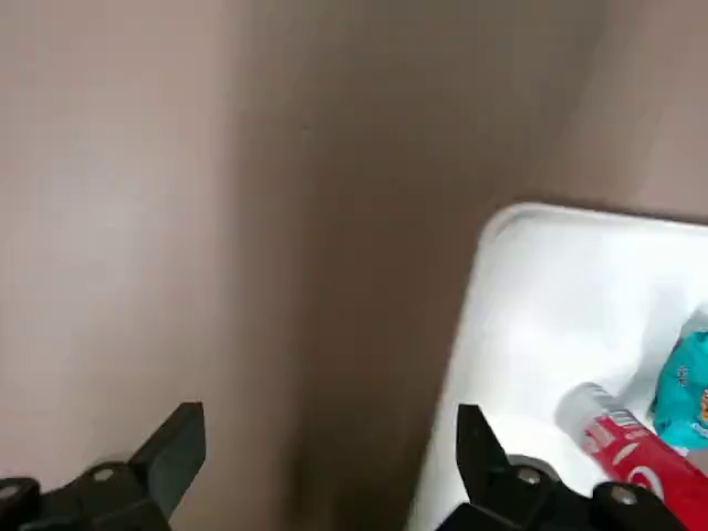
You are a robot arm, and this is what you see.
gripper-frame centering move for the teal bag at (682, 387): right: 27.0 centimetres, down: 6.7 centimetres
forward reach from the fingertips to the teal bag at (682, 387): 18.7 centimetres
